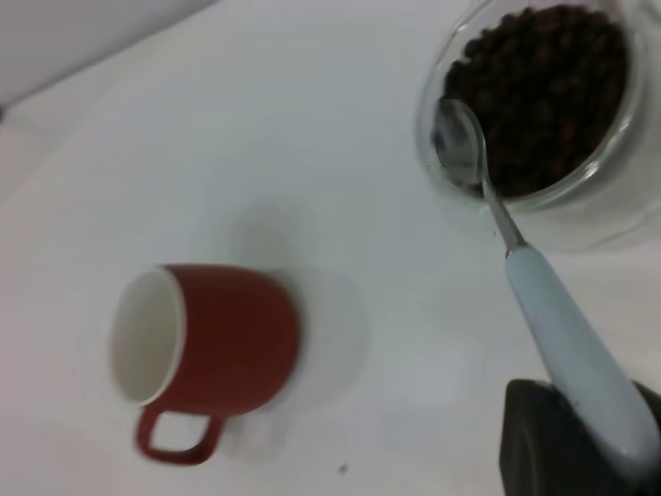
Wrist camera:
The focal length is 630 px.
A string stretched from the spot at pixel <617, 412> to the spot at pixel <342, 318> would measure 27.3 cm.
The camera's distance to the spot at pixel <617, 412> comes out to 10.3 cm.
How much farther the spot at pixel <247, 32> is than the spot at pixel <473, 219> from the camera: 16.7 cm.
